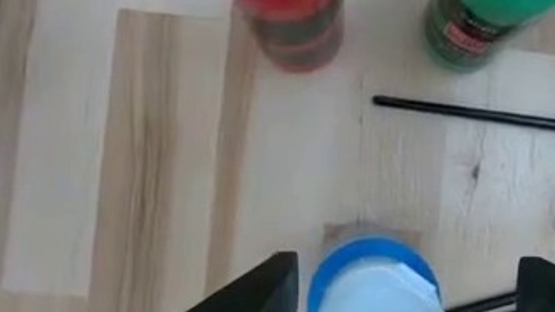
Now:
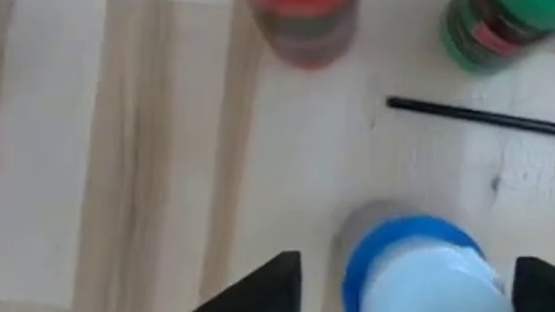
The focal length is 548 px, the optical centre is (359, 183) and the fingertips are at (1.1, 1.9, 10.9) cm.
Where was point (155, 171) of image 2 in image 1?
[162, 173]
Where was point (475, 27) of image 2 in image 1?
[446, 27]
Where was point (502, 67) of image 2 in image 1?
[477, 65]
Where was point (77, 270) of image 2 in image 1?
[93, 264]
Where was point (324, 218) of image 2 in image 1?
[317, 213]
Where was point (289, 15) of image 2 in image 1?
[275, 22]
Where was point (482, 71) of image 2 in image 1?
[459, 69]
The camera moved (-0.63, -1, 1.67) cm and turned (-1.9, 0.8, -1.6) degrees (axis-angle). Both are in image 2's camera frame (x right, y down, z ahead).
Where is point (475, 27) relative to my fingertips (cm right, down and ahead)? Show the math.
In image 1: (446, 27)
Lens distortion: small
With the camera's turn undone = (446, 27) rotated by (1.9, -0.8, 1.6) degrees = (444, 10)
Disparity in x = 444 - 475 = -31 px
Pixels from centre = 444 - 359 = 85 px
Depth = (focal length * move right - pixels from centre * move ahead) / disparity = (548 * (-0.63) - 85 * 1.67) / (-31) = (-345.24 - 141.95) / (-31) = -487.19 / (-31) = 15.7 cm
Right of the camera = (x - centre x) * depth / focal length = (475 - 359) * 15.7 / 548 = 3.3 cm
Down from the camera = (y - centre y) * depth / focal length = (27 - 183) * 15.7 / 548 = -4.5 cm
Offset = (right, down, depth) - fingertips = (3.3, -4.5, 15.7) - (1.1, 1.9, 10.9) = (2.2, -6.4, 4.8) cm
Between the fingers? no
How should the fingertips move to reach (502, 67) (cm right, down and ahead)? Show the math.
In image 1: (477, 65)
Lens distortion: small
With the camera's turn undone = (477, 65) rotated by (1.9, -0.8, 1.6) degrees = (473, 49)
Disparity in x = 473 - 502 = -29 px
Pixels from centre = 473 - 359 = 114 px
Depth = (focal length * move right - pixels from centre * move ahead) / disparity = (548 * (-0.63) - 114 * 1.67) / (-29) = (-345.24 - 190.38) / (-29) = -535.62 / (-29) = 18.5 cm
Right of the camera = (x - centre x) * depth / focal length = (502 - 359) * 18.5 / 548 = 4.8 cm
Down from the camera = (y - centre y) * depth / focal length = (67 - 183) * 18.5 / 548 = -3.9 cm
Offset = (right, down, depth) - fingertips = (4.8, -3.9, 18.5) - (1.1, 1.9, 10.9) = (3.7, -5.8, 7.6) cm
Between the fingers? no
